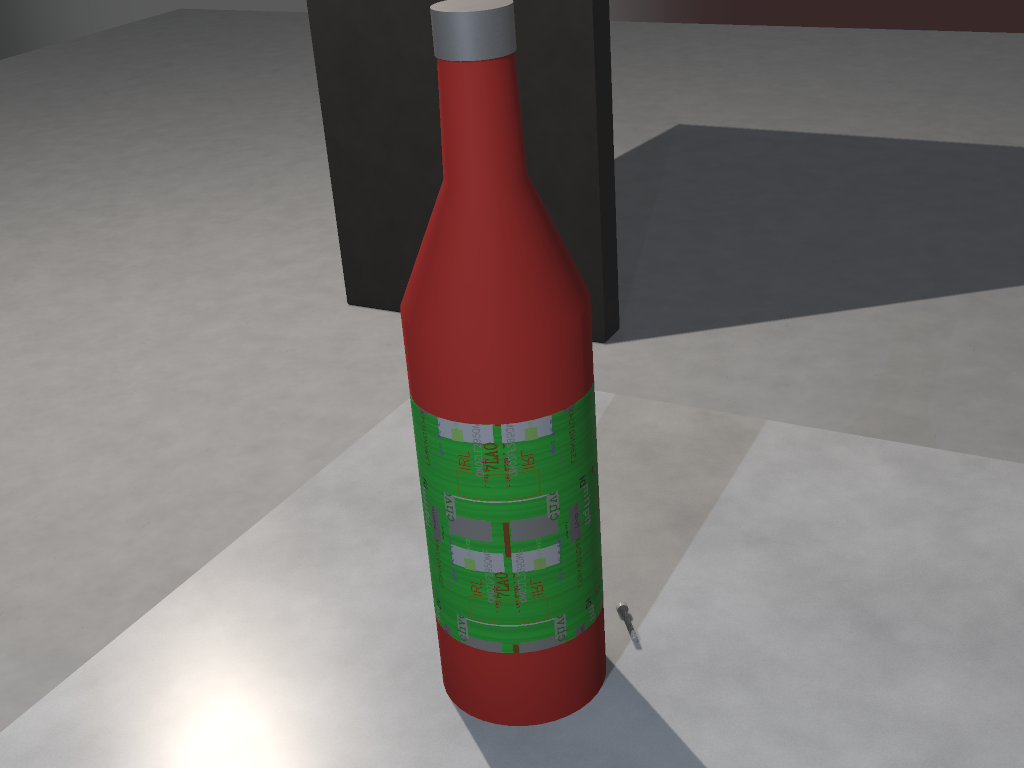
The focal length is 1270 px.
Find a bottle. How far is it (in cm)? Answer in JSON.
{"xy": [503, 403], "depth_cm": 48.4}
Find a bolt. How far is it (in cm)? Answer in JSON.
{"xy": [623, 612], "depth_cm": 61.6}
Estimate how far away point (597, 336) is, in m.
2.33
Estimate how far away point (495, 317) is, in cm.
47.1
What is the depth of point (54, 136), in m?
4.01
